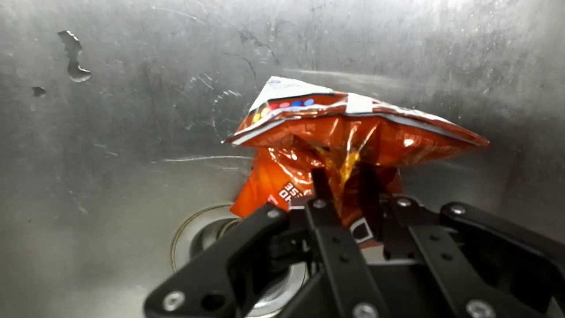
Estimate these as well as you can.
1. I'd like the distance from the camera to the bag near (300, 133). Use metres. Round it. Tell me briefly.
Measured from the camera, the bag near (300, 133) is 0.15 metres away.
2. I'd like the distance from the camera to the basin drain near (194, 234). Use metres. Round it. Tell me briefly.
Measured from the camera, the basin drain near (194, 234) is 0.27 metres away.
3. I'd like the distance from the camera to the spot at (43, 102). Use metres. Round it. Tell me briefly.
Measured from the camera, the spot at (43, 102) is 0.23 metres away.
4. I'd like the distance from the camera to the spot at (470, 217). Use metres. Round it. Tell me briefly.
Measured from the camera, the spot at (470, 217) is 0.11 metres away.
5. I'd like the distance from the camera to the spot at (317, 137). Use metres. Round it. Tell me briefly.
Measured from the camera, the spot at (317, 137) is 0.15 metres away.
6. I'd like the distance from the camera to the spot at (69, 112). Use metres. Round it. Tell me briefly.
Measured from the camera, the spot at (69, 112) is 0.23 metres away.
